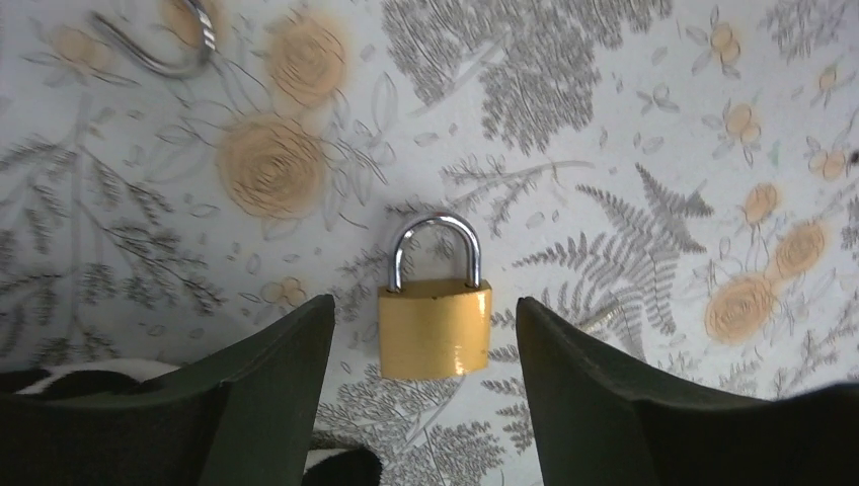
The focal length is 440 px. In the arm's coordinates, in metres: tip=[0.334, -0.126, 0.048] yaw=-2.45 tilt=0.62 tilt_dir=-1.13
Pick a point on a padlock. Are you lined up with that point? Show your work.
Padlock: pixel (434, 311)
Spot straight below the gripper: (410, 266)
Error right in the image ≈ 0.007 m
Error up in the image ≈ -0.015 m
Image right, in the arm's axes = (cos(yaw), sin(yaw)) = (cos(-2.45), sin(-2.45)) = (-0.770, -0.638)
Image up, in the arm's axes = (-sin(yaw), cos(yaw)) = (0.638, -0.770)
Move = error right × image right + error up × image up = 0.007 × (-0.770, -0.638) + (-0.015) × (0.638, -0.770) = (-0.015, 0.007) m
Goal = tip + move = (0.334, -0.126) + (-0.015, 0.007) = (0.319, -0.119) m
Distance to move = √((-0.015)² + 0.007²) = 0.017 m
Lined up (within 0.02 m)? 0.017 < 0.02, so yes
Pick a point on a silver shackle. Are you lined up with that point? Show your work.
Silver shackle: pixel (443, 218)
Spot straight below the gripper: (410, 266)
Error right in the image ≈ 0.013 m
Error up in the image ≈ 0.020 m
Image right, in the arm's axes = (cos(yaw), sin(yaw)) = (cos(-2.45), sin(-2.45)) = (-0.770, -0.638)
Image up, in the arm's axes = (-sin(yaw), cos(yaw)) = (0.638, -0.770)
Move = error right × image right + error up × image up = 0.013 × (-0.770, -0.638) + 0.020 × (0.638, -0.770) = (0.003, -0.024) m
Goal = tip + move = (0.334, -0.126) + (0.003, -0.024) = (0.337, -0.150) m
Distance to move = √(0.003² + (-0.024)²) = 0.024 m
Lined up (within 0.02 m)? 0.024 ≥ 0.02, so no
